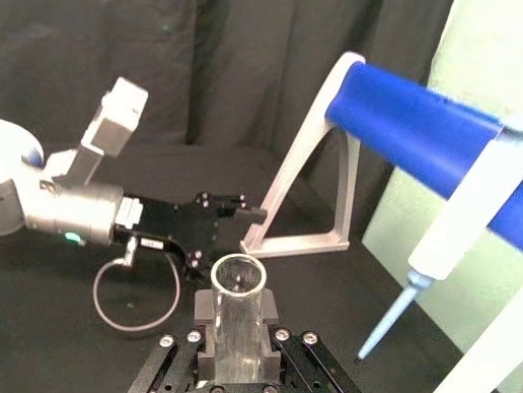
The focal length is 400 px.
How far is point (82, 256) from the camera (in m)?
0.499
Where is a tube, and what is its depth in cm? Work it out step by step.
Pixel: (237, 274)
Endpoints: (214, 318), (262, 318)
Apparent size = 262 − 214 = 48 px
True size ≈ 1.6 cm
Distance = focal length × true size / apparent size = 400 × 1.6 / 48 = 13.3 cm
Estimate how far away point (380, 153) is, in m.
0.385
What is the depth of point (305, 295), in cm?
49.7
